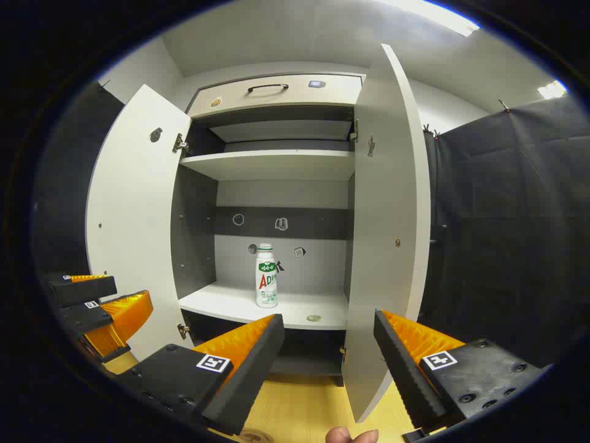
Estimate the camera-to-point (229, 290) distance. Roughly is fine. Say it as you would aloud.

sixty-three centimetres

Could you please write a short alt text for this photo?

Fisheye view of a gripper with black and orange fingers facing an open cabinet that holds a white and green container.

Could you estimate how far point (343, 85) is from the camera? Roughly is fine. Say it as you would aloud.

forty-two centimetres

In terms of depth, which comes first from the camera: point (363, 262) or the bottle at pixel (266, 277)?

point (363, 262)

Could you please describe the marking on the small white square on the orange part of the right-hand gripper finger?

It has a black, cross-like symbol printed on it.

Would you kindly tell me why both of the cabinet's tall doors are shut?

They aren't shut; both tall doors are standing open.

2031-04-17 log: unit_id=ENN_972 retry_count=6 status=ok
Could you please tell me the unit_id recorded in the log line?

ENN_972

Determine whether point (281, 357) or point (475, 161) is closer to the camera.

point (281, 357)

